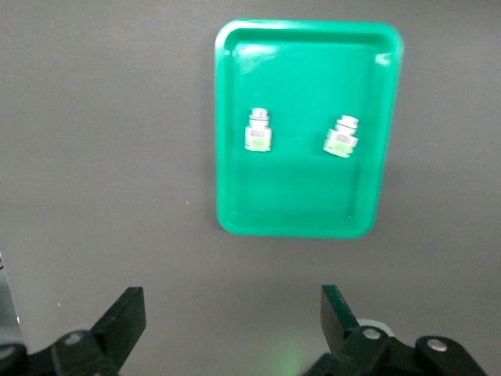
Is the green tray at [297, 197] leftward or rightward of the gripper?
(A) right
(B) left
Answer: (A) right
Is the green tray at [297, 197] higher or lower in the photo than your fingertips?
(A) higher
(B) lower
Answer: (A) higher
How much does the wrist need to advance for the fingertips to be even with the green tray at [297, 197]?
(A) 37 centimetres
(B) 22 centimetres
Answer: (A) 37 centimetres
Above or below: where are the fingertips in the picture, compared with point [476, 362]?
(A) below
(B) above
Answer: (B) above
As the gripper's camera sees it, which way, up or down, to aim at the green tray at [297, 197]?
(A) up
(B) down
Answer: (A) up
